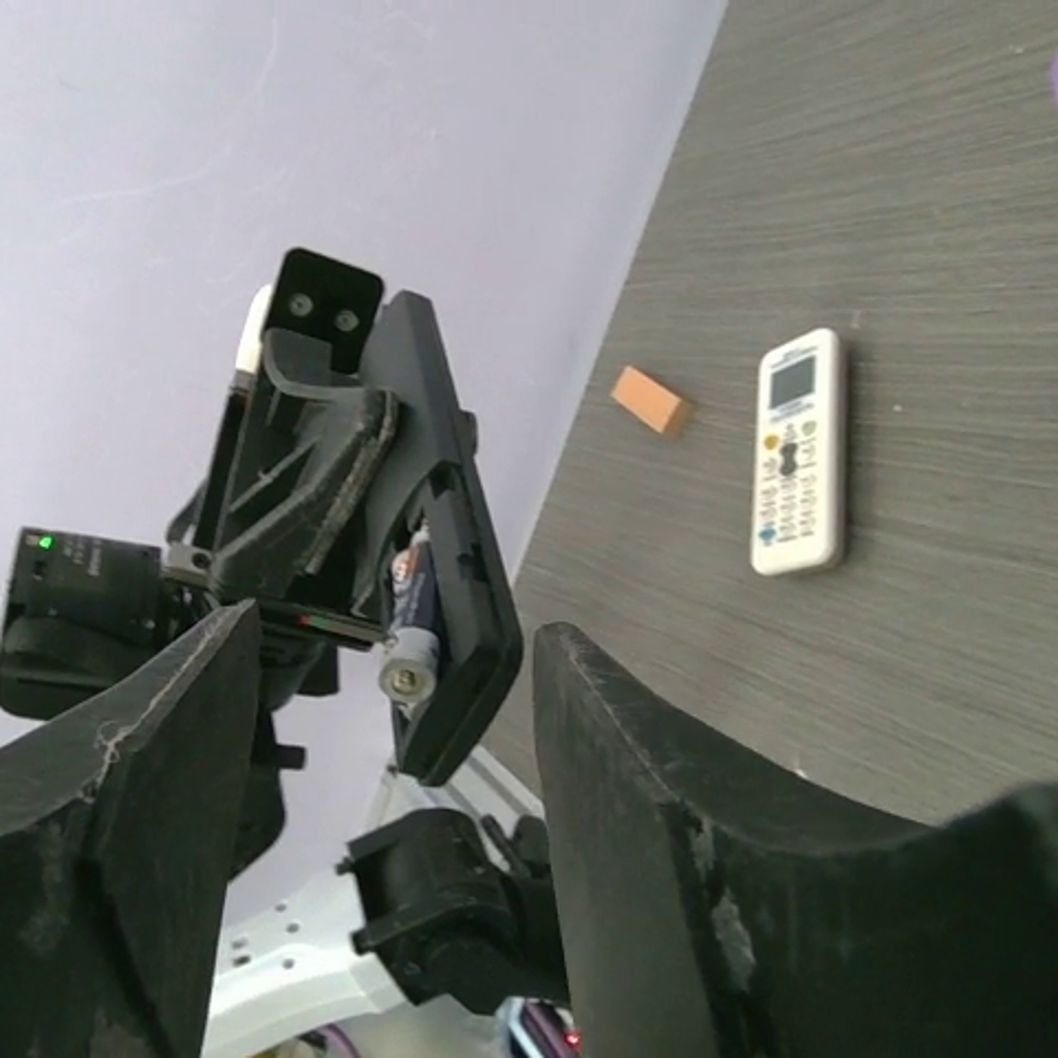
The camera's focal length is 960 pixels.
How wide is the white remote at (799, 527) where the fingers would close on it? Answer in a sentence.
The true width of the white remote at (799, 527) is 4.8cm.
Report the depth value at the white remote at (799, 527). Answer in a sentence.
The white remote at (799, 527) appears at a camera distance of 47.6cm.
